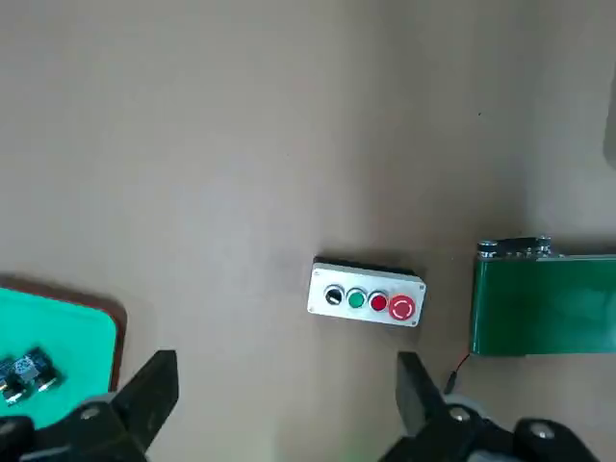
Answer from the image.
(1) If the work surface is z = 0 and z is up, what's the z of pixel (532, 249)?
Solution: 0.040 m
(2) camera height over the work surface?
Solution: 0.595 m
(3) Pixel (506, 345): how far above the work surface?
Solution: 0.062 m
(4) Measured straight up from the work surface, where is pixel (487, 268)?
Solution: 0.061 m
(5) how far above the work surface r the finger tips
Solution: 0.453 m
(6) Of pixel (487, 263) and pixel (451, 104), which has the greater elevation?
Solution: pixel (487, 263)
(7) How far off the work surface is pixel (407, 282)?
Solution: 0.066 m
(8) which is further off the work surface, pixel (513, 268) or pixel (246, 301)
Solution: pixel (513, 268)
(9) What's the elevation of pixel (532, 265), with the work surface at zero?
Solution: 0.061 m
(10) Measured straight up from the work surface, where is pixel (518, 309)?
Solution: 0.062 m
